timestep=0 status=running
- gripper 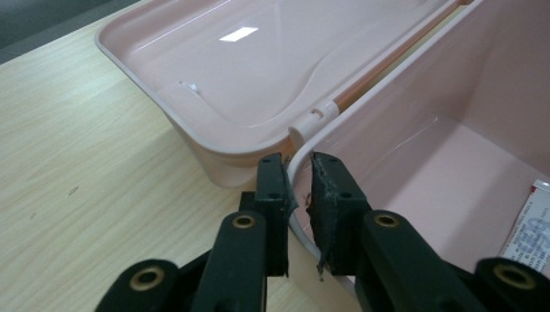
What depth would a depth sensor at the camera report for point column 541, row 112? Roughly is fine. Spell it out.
Twenty centimetres.
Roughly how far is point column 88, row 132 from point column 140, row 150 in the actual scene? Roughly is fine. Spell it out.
Six centimetres.
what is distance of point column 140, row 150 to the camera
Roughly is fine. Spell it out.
Twenty-five centimetres.
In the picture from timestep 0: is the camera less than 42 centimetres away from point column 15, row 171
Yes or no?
Yes.
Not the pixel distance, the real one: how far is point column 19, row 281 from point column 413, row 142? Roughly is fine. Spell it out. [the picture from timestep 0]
Thirty-two centimetres.
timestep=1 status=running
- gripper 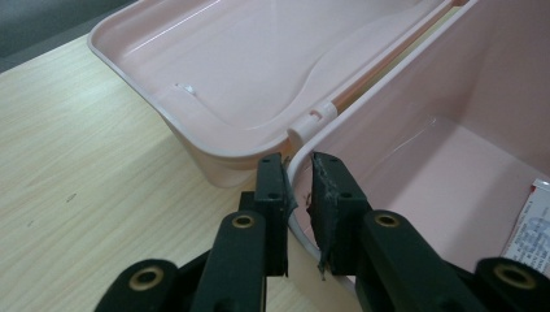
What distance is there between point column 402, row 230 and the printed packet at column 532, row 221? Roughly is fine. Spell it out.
Twenty-one centimetres.
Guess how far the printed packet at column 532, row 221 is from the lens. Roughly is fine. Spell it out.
Twenty centimetres.
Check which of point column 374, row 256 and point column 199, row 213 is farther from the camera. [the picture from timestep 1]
Point column 199, row 213.
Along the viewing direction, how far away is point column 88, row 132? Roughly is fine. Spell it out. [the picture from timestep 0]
Twenty-six centimetres.
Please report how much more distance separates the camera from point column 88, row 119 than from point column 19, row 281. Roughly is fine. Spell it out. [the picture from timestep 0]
Seven centimetres.
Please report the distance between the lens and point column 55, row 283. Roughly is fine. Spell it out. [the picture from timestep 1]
Twenty centimetres.
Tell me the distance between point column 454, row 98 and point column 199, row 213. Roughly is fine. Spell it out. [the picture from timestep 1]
Twenty-three centimetres.
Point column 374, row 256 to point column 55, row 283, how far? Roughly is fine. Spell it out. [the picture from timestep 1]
Twenty-four centimetres.
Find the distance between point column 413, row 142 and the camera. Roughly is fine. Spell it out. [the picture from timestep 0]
Twenty-four centimetres.
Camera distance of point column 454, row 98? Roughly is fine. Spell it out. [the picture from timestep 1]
Twenty-three centimetres.
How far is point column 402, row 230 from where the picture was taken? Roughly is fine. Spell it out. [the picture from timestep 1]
Six centimetres.
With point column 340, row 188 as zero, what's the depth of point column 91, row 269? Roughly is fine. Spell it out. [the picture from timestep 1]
Thirteen centimetres.
